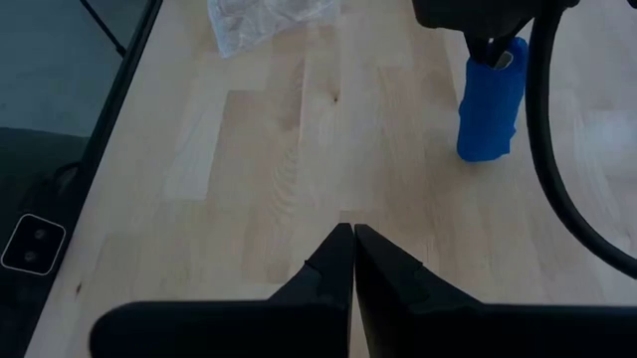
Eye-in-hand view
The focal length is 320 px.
Measured in 3D, the distance from the spot at pixel 15,83 to the spot at pixel 166,33 is 59.5 inches.
Measured in 3D, the distance from the spot at pixel 234,182 to the spot at pixel 499,183 is 10.1 inches.
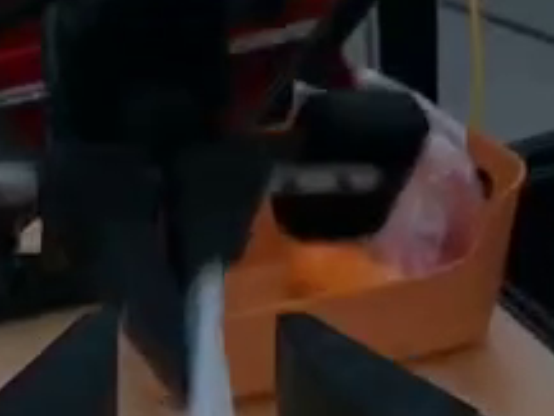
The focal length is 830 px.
Measured in 3D, the distance from the spot at pixel 259,133 to the spot at pixel 376,195 is 2.6 inches.
Measured in 3D, the distance from the spot at pixel 506,113 to the spot at pixel 522,72 is 16.6 inches.
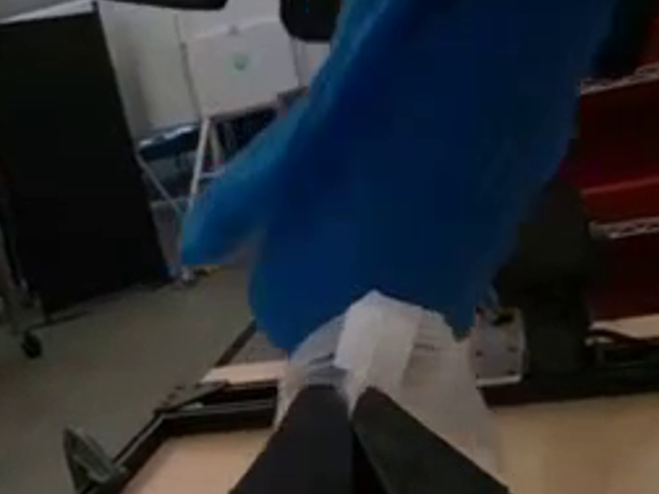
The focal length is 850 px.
Measured in 3D, the distance from the spot at pixel 215,111 to the spot at pixel 440,181 is 188.9 inches.
Measured in 3D, the distance from the spot at pixel 451,137 to the spot at pixel 179,419 is 27.8 inches.
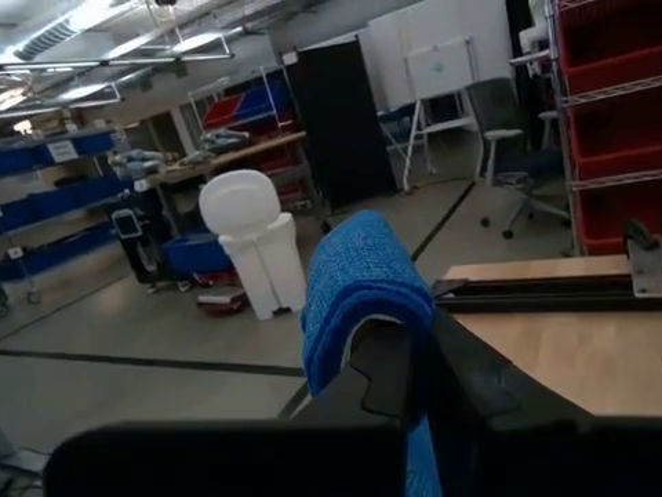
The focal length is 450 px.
Measured in 3D, the distance from the spot at pixel 2,269 to the spot at pixel 400,35 is 176.1 inches.
Measured in 3D, the distance from the spot at pixel 186,144 to the spot at pixel 157,169 is 91.9 inches.
